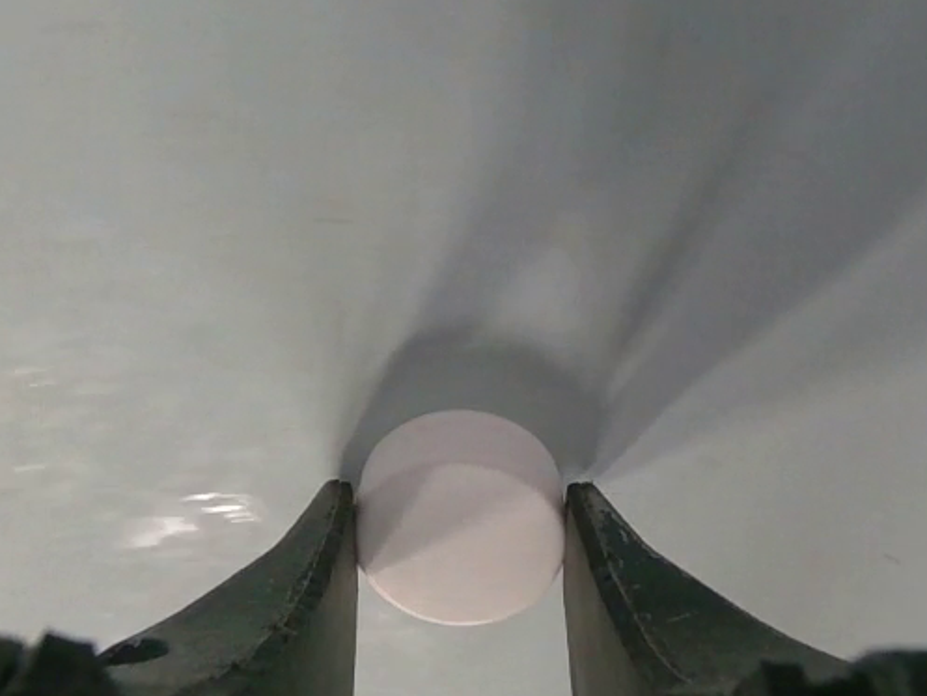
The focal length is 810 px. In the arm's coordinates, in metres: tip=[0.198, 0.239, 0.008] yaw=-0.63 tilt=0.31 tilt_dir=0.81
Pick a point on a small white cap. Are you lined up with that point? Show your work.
Small white cap: at (459, 486)
Going straight down, the gripper lands at: (465, 500)
Gap right in the picture ≈ -0.001 m
Gap up in the picture ≈ 0.012 m
Picture right, in the arm's axes = (cos(yaw), sin(yaw)) = (cos(-0.63), sin(-0.63)) = (0.808, -0.589)
Picture up, in the arm's axes = (-sin(yaw), cos(yaw)) = (0.589, 0.808)
Move = gap right × picture right + gap up × picture up = -0.001 × (0.808, -0.589) + 0.012 × (0.589, 0.808) = (0.006, 0.010) m
Goal = tip + move = (0.198, 0.239) + (0.006, 0.010) = (0.204, 0.249) m
Distance to move = √(0.006² + 0.010²) = 0.012 m
Lined up (within 0.02 m)? 0.012 < 0.02, so yes
